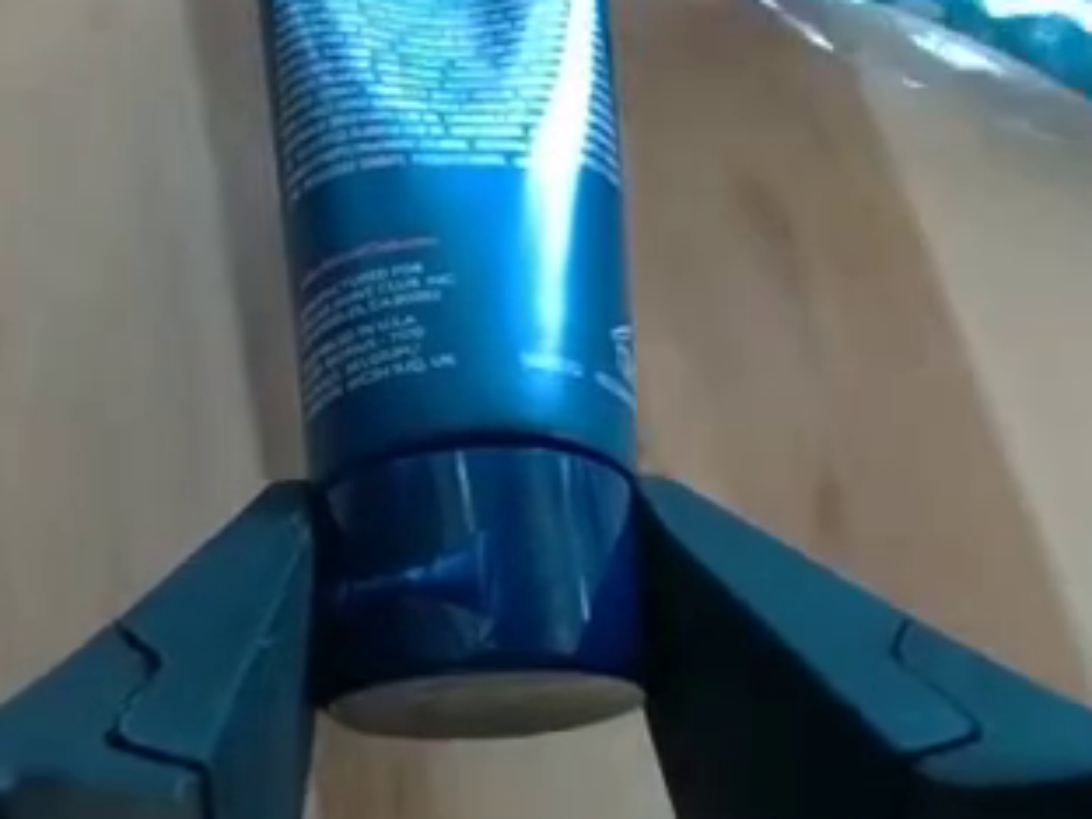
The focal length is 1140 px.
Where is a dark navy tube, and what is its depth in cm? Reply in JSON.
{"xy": [446, 131], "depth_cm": 11.2}
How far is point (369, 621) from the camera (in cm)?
9.1
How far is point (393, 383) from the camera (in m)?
0.10
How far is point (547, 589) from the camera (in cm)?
8.9
